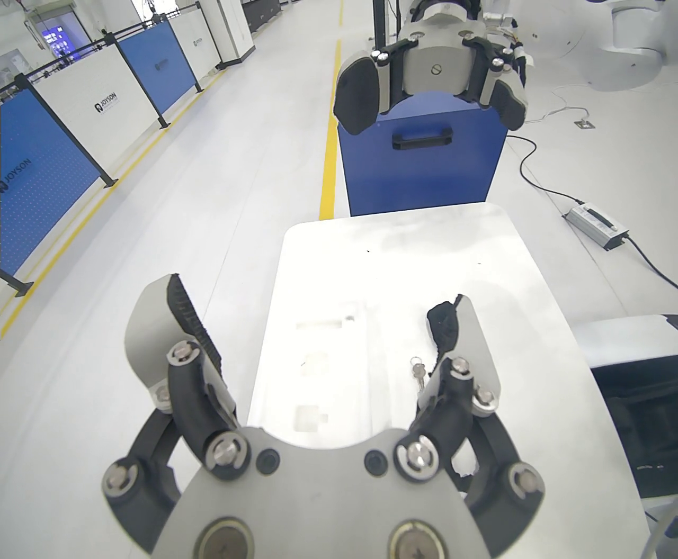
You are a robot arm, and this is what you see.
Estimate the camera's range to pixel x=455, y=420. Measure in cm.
~6.9 cm
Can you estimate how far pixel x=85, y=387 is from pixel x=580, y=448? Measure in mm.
~1923 mm
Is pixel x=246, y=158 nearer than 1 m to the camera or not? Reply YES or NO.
NO
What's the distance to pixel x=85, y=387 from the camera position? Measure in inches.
~49.8 in
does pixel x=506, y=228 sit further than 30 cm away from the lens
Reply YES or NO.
YES
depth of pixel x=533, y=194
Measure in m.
~1.460 m
